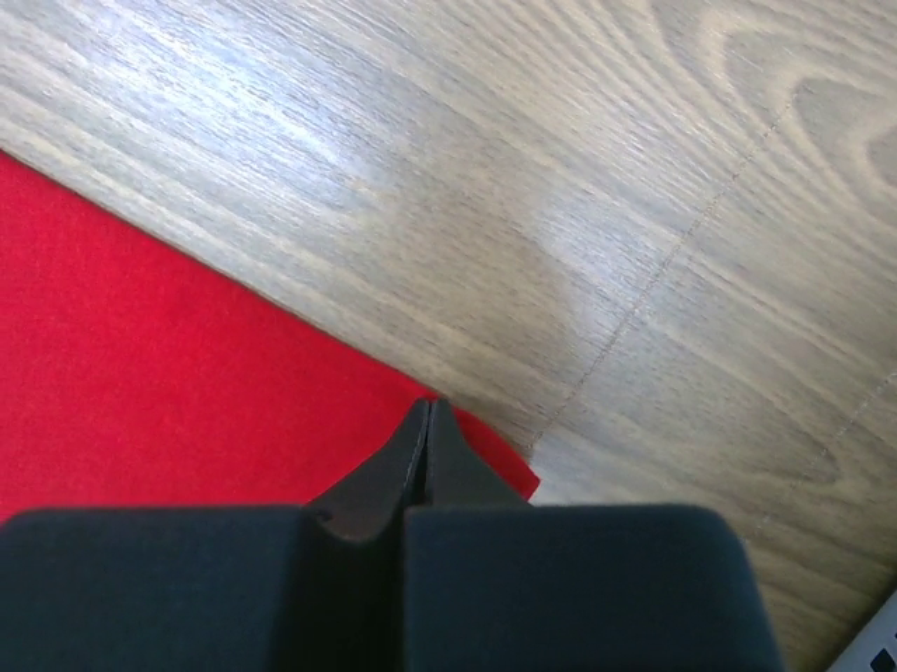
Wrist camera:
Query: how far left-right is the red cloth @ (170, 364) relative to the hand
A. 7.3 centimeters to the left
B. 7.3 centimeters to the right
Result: A.
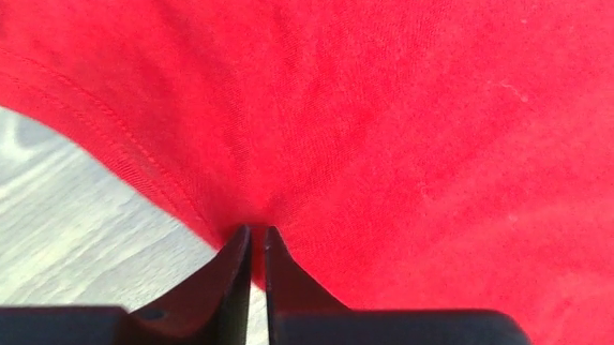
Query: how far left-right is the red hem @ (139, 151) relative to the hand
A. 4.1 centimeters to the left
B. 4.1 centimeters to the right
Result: A.
